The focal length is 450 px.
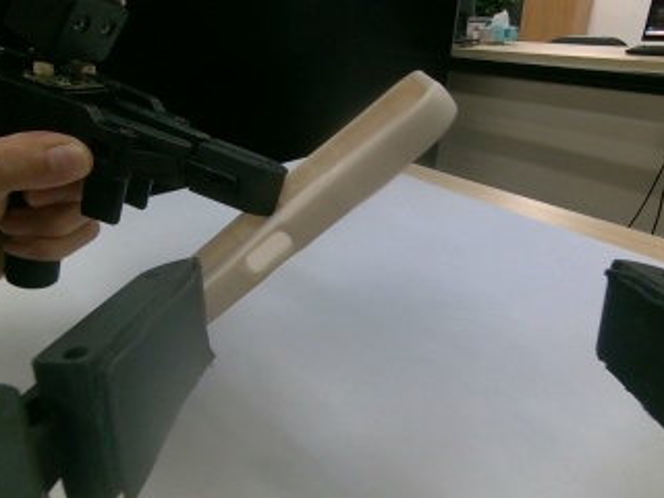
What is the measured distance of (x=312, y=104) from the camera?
152.4 centimetres

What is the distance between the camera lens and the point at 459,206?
49.6 cm

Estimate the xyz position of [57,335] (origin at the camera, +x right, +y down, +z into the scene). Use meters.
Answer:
(-0.193, 0.061, 0.329)

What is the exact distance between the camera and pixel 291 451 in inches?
9.07

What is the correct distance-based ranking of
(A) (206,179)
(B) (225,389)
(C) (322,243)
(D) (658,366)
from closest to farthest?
1. (D) (658,366)
2. (A) (206,179)
3. (B) (225,389)
4. (C) (322,243)

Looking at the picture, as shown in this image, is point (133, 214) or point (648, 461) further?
point (133, 214)

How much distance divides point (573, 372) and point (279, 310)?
204 mm

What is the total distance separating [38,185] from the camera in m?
0.189

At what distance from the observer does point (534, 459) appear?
0.711ft

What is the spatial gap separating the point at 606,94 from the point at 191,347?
5.092 ft

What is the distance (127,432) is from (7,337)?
13.09 inches

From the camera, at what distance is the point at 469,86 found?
5.334ft

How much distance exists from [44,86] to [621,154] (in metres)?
1.523

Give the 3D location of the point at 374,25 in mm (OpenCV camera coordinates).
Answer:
(144, -747, 1498)

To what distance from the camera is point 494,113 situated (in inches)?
62.55

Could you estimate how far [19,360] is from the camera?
0.306 metres

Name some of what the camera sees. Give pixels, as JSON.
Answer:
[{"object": "case", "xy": [337, 198]}]

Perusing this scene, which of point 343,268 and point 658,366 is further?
point 343,268
